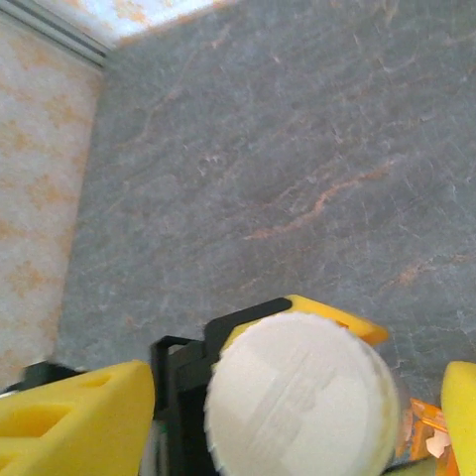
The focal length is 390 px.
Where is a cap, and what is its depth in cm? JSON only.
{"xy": [297, 402], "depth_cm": 8.2}
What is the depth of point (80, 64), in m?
0.68
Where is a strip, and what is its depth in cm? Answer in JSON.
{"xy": [426, 436], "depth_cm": 29.4}
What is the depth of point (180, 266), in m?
0.48
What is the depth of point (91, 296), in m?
0.57
